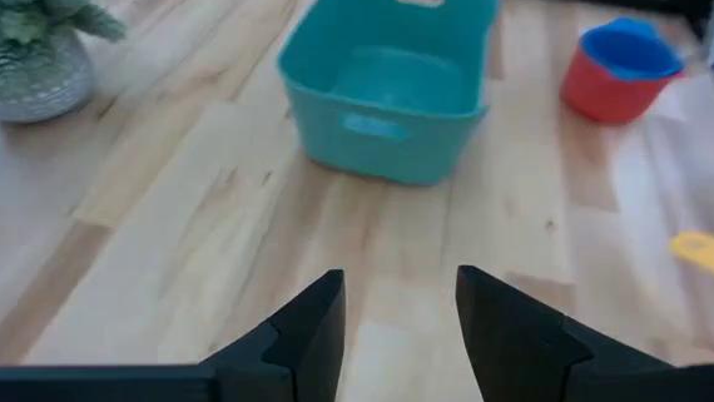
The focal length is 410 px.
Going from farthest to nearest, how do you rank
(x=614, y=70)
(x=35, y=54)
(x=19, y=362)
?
(x=614, y=70) → (x=35, y=54) → (x=19, y=362)

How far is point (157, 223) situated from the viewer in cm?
28.4

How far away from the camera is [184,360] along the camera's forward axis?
225mm

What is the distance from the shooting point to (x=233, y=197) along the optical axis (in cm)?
30.2

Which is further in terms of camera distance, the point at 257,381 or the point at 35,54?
the point at 35,54

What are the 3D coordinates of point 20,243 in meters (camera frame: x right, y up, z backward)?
(-0.224, -0.029, -0.269)

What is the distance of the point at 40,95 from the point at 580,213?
1.372ft

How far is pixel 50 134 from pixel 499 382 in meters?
0.390

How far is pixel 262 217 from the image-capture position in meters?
0.291

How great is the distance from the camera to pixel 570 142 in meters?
0.357

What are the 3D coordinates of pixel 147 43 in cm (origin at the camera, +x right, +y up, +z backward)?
(-21.9, 16.4, -42.9)

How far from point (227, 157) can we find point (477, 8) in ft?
0.842

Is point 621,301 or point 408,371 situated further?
point 621,301

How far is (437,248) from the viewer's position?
0.280 m

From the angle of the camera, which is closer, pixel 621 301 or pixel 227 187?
pixel 621 301

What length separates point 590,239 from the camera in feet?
0.950

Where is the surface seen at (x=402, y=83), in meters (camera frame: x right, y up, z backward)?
(0.044, 0.113, -0.396)

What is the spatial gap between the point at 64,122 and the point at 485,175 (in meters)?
0.354

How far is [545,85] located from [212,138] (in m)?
0.325

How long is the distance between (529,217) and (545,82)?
186 mm

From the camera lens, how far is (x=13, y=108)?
30.6cm

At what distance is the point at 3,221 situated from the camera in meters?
0.279

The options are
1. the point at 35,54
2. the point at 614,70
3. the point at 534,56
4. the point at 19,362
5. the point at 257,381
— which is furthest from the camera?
the point at 534,56
